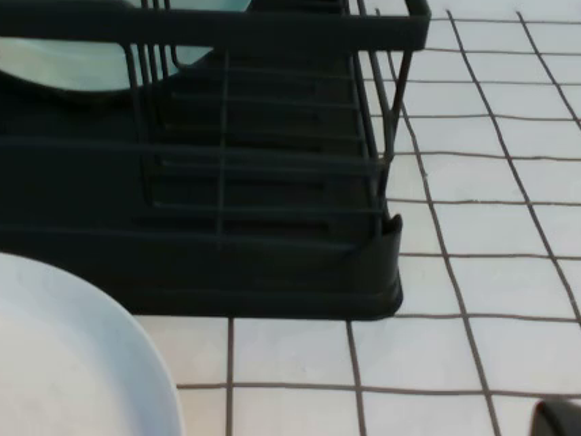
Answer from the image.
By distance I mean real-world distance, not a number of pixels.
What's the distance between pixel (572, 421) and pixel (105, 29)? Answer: 197 millimetres.
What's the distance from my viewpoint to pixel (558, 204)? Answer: 404 millimetres.
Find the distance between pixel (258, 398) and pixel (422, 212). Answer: 140 millimetres.
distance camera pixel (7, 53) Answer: 421 millimetres.
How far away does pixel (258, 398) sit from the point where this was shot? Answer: 293 millimetres.
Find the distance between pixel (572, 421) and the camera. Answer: 105 millimetres.
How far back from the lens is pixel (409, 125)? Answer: 452 millimetres.
